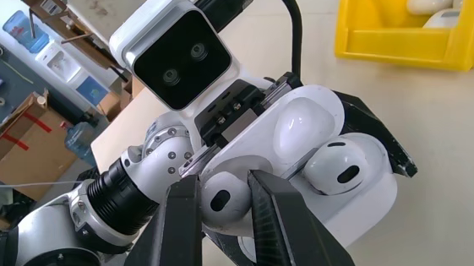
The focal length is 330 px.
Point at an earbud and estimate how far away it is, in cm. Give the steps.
Position in the image: (337, 168)
Edge pixels: (316, 189), (359, 146)
Apparent size = sqrt((359 - 316)**2 + (189 - 146)**2) = 61 px
Actual size ~ 2.1 cm
Distance = focal length * actual size / apparent size = 330 * 2.1 / 61 = 11.4 cm
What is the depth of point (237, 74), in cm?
18.1
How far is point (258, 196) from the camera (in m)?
0.087
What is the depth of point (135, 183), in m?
0.248
